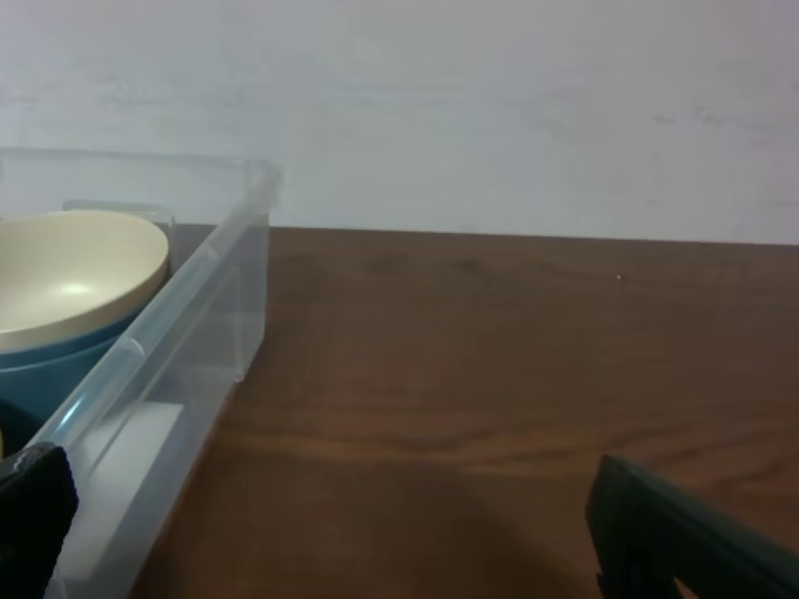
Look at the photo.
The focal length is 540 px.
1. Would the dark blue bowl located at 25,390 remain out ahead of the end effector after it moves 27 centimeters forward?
No
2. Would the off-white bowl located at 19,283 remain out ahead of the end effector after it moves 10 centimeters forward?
Yes
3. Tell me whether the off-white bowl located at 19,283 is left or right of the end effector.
left
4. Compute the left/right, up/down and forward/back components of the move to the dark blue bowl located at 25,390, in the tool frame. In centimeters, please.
left by 15.1, down by 8.4 and forward by 15.4
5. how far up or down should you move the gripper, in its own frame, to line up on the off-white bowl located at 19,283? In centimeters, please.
down by 7.6
